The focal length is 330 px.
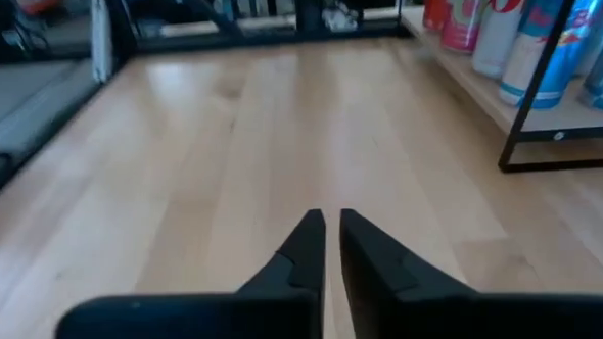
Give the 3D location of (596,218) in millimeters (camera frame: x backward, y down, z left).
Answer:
(-266, 39, -233)

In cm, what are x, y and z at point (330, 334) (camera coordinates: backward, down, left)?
(-20.7, 10.3, -1.8)

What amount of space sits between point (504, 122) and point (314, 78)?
0.910 ft

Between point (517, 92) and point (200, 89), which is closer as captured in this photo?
point (517, 92)

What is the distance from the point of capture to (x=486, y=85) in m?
0.347

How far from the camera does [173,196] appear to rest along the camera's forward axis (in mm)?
316

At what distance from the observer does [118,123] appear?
0.437 m

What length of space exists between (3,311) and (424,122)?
419 mm

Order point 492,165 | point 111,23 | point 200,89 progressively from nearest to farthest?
point 492,165, point 200,89, point 111,23

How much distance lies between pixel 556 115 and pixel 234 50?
51.6 cm

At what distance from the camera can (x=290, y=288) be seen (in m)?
0.061

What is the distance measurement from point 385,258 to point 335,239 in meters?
0.196

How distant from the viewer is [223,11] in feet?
2.053

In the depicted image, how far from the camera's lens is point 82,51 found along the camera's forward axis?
0.644m

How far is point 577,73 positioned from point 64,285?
0.479m

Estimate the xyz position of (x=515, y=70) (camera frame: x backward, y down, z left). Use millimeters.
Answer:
(-302, -89, -193)

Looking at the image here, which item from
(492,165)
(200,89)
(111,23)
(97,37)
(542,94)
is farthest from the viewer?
(111,23)

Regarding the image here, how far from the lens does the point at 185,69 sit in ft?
1.872

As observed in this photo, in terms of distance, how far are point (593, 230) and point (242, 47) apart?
1.914 ft

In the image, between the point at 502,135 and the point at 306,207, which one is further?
the point at 502,135

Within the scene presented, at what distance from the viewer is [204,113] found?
441mm

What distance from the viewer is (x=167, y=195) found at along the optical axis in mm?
318
